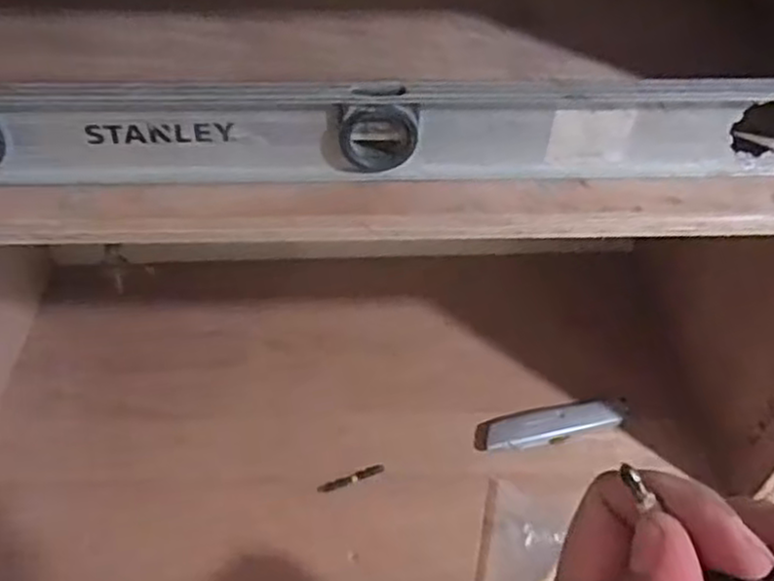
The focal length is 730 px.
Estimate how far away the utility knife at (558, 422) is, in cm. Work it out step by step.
Edge pixels: (474, 438), (626, 411)
Real span across the view ≈ 14.8 cm
Span in pixels = √((626 − 474)² + (438 − 411)²) = 154 px
Distance from the camera = focal length × real span ÷ span in pixels = 730 × 14.8 ÷ 154 = 70.2 cm
